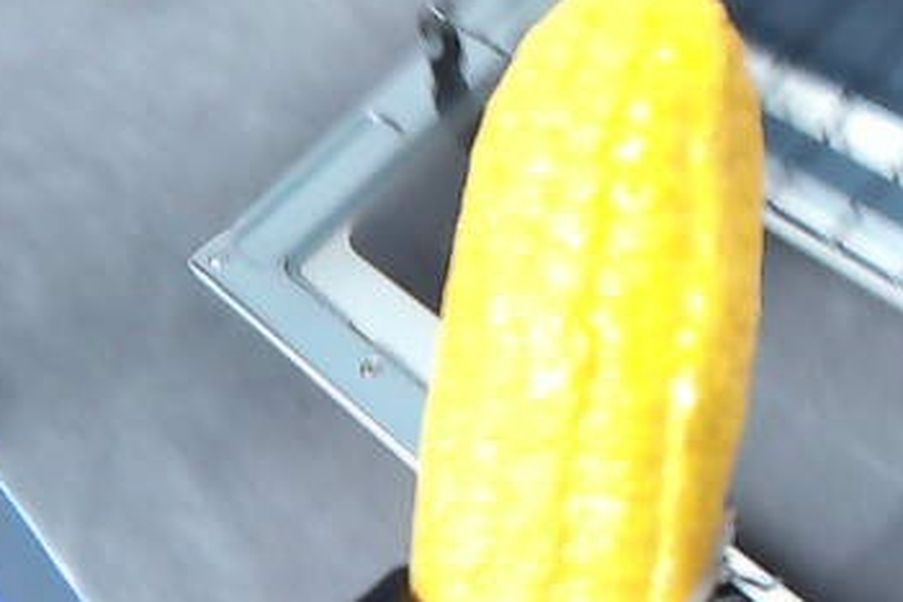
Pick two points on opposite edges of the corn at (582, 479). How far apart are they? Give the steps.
Physical size ~ 3.1 cm
Edges: (420, 470), (723, 487)
Size in the image = sqrt((723 - 420)**2 + (487 - 470)**2) = 303 px
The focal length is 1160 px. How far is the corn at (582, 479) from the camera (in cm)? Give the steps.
Distance from the camera = focal length * physical size / size in the image = 1160 * 3.1 / 303 = 11.9 cm
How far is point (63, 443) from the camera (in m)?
0.43
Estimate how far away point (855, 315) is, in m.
0.38
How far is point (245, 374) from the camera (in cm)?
42.3
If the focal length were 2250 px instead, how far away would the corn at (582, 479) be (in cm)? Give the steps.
Distance from the camera = focal length * physical size / size in the image = 2250 * 3.1 / 303 = 23.0 cm
